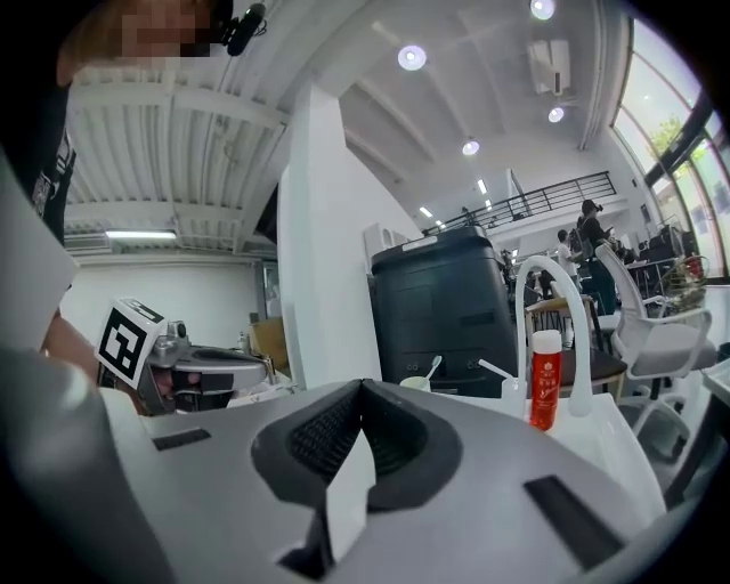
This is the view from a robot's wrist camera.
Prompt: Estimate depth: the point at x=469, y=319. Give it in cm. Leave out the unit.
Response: 54.4

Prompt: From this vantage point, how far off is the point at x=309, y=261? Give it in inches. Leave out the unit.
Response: 22.2

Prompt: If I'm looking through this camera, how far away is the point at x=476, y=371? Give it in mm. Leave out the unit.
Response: 514

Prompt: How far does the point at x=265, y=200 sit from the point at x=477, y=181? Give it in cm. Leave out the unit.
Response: 569.8

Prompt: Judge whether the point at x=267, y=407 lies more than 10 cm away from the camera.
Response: No

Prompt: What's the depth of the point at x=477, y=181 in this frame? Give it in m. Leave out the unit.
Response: 4.168

